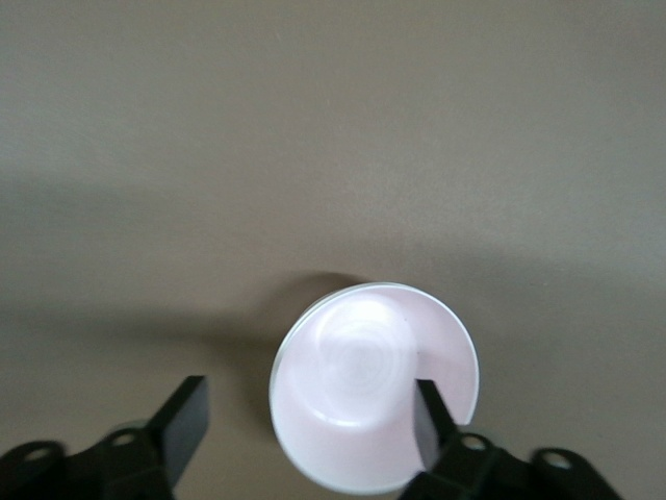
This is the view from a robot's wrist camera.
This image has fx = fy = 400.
Input: Advance the TCP 9.2 inches along its approach direction: would it remain short of the pink bowl @ (375,390)? Write 1 for yes and 0 for no.
Output: 0
Input: For alignment with the pink bowl @ (375,390), would you move the gripper left or right?
Output: Right.
